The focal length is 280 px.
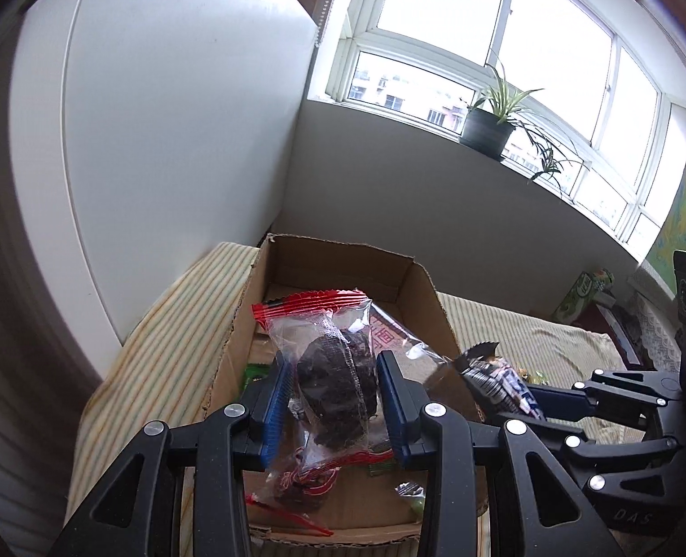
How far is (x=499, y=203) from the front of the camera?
0.668m

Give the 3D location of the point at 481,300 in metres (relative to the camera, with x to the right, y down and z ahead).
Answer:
(0.477, 0.071, 0.868)

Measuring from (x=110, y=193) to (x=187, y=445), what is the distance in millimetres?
171

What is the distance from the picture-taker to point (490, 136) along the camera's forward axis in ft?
1.892

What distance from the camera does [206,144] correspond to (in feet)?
0.811

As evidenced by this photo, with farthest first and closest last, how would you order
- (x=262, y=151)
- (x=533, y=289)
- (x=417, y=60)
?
(x=417, y=60)
(x=533, y=289)
(x=262, y=151)

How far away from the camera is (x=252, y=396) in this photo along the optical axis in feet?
0.258

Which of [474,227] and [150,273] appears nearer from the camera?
[150,273]

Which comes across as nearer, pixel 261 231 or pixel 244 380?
pixel 244 380

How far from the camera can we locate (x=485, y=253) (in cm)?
76.5

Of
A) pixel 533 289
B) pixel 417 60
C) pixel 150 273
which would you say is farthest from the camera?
pixel 417 60

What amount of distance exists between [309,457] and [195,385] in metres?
0.132

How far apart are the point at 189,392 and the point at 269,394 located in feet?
0.467

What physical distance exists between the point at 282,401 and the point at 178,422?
133 millimetres

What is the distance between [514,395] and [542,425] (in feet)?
0.075

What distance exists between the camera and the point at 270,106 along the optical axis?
0.389 meters

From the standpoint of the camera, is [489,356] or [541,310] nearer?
[489,356]

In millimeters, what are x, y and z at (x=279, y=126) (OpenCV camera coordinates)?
(-122, -298, 472)

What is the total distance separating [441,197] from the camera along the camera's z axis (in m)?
0.684

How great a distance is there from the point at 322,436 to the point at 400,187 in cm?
67.5

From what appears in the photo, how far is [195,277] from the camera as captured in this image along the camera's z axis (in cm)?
27.6

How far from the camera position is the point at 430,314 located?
0.243 m

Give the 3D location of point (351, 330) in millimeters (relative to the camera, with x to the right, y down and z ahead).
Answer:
(3, 20, 104)
